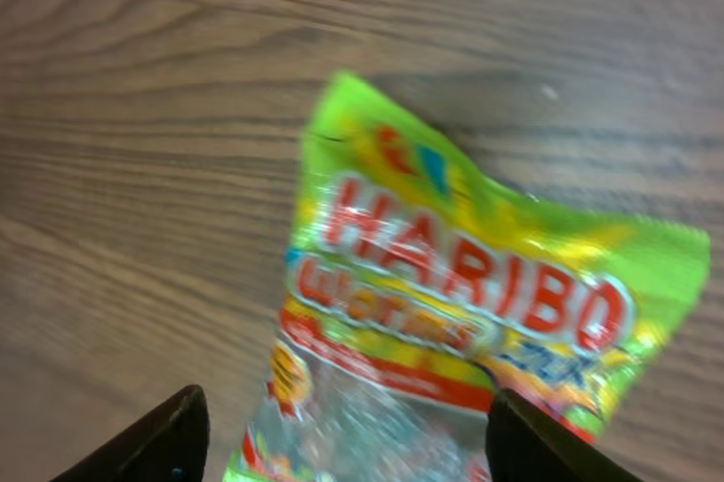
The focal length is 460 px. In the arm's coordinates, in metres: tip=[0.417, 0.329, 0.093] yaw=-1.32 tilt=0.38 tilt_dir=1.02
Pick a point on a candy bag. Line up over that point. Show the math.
Candy bag: at (469, 289)
Spot straight below the gripper: (394, 320)
Error right in the image ≈ 0.024 m
Error up in the image ≈ 0.012 m
Image right, in the arm's axes = (cos(yaw), sin(yaw)) = (cos(-1.32), sin(-1.32)) = (0.248, -0.969)
Image up, in the arm's axes = (-sin(yaw), cos(yaw)) = (0.969, 0.248)
Move = error right × image right + error up × image up = 0.024 × (0.248, -0.969) + 0.012 × (0.969, 0.248) = (0.018, -0.020) m
Goal = tip + move = (0.417, 0.329) + (0.018, -0.020) = (0.435, 0.309) m
Length of the move = √(0.018² + (-0.020)²) = 0.027 m
Lined up before moving (within 0.02 m)? 0.027 ≥ 0.02, so no
